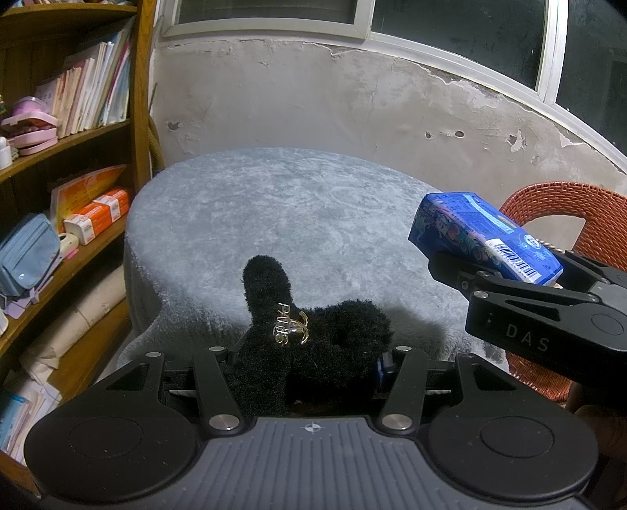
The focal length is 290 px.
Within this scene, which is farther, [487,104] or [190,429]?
[487,104]

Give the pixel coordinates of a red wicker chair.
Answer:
(568, 212)

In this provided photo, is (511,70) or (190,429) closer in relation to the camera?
(190,429)

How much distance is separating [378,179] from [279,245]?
346 millimetres

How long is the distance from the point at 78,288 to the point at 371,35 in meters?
1.294

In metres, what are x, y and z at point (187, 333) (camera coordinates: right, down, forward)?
(-0.102, 0.053, 0.222)

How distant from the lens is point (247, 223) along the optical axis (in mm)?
348

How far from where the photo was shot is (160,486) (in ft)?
0.123

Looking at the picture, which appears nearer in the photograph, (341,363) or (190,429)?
(190,429)

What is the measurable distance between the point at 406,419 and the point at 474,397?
21 mm

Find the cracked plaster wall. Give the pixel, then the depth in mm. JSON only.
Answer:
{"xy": [314, 98], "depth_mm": 913}

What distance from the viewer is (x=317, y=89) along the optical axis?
89.2 centimetres

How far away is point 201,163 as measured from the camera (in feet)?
1.666

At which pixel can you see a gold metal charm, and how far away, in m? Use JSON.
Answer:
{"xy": [290, 324], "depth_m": 0.115}

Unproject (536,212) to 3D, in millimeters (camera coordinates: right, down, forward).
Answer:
(597, -150, 603)

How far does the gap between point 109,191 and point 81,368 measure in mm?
542

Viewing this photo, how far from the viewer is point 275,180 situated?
0.483 metres

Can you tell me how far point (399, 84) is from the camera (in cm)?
83.8

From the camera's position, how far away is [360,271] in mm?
299

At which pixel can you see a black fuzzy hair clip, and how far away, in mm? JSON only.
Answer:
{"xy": [314, 353], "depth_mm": 106}

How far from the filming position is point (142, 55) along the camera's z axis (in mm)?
517
